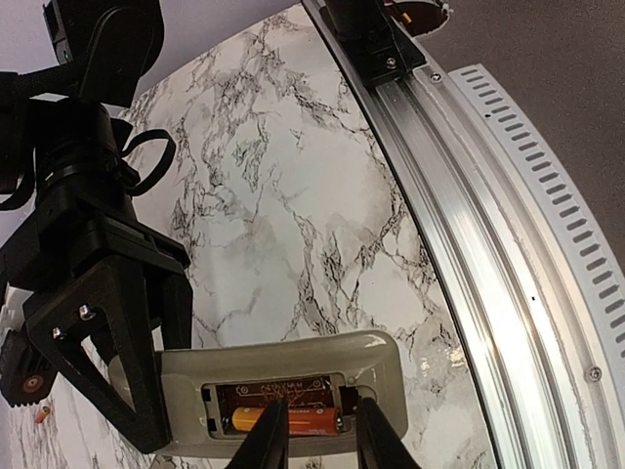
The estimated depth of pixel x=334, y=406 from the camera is 11.1cm.
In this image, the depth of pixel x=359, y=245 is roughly 24.1cm.
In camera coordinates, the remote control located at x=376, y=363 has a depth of 11.3cm.
